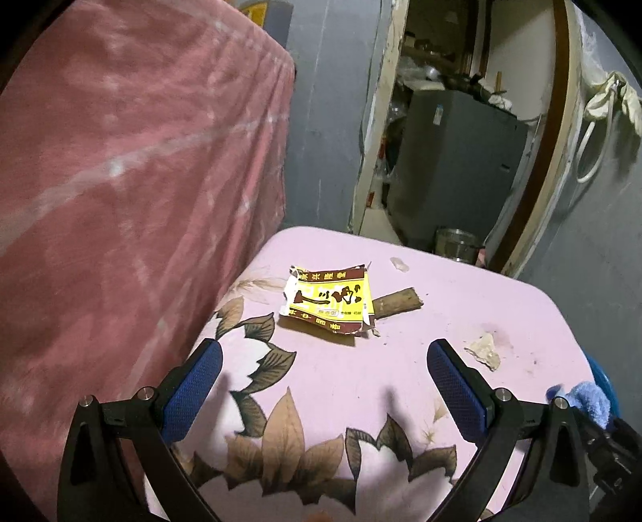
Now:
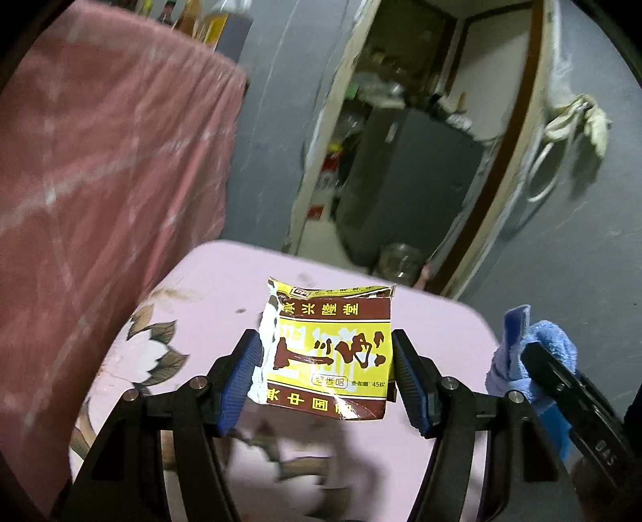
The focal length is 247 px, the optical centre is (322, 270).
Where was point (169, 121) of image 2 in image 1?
[238, 100]
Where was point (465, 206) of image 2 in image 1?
[514, 188]
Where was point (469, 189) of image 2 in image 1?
[517, 171]
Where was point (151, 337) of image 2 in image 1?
[246, 335]
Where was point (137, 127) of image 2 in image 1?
[212, 100]
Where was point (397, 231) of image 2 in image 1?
[450, 215]
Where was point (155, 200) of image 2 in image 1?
[228, 184]
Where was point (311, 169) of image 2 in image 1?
[369, 154]
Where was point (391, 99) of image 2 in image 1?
[430, 82]
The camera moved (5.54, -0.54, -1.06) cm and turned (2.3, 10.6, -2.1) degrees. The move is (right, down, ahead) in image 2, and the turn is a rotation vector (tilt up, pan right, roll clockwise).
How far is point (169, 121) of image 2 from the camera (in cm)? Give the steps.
In image 1: (238, 100)
Lens distortion: too large to triangulate
Depth ≈ 19.9 cm
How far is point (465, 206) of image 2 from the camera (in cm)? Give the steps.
In image 1: (514, 188)
Lens distortion: too large to triangulate
Depth ≈ 112.6 cm
